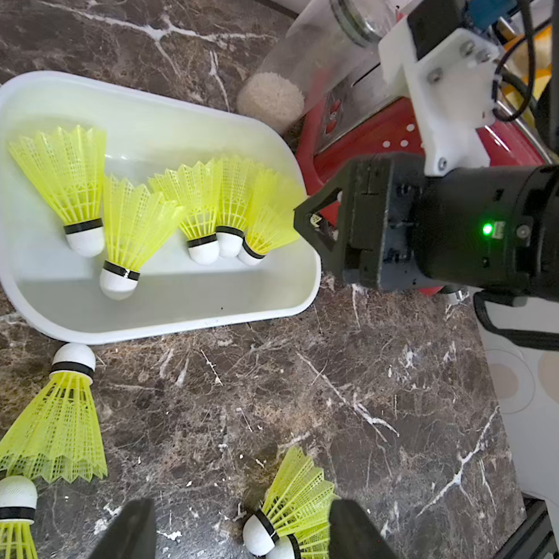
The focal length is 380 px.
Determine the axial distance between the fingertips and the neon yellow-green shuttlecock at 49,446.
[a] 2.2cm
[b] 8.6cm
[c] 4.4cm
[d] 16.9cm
[b] 8.6cm
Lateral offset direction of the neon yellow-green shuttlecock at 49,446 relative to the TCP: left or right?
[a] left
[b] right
[a] left
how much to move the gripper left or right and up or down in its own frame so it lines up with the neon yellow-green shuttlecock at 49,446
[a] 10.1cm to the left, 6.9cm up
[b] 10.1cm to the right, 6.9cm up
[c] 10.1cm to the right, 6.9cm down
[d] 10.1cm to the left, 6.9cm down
[d] 10.1cm to the left, 6.9cm down
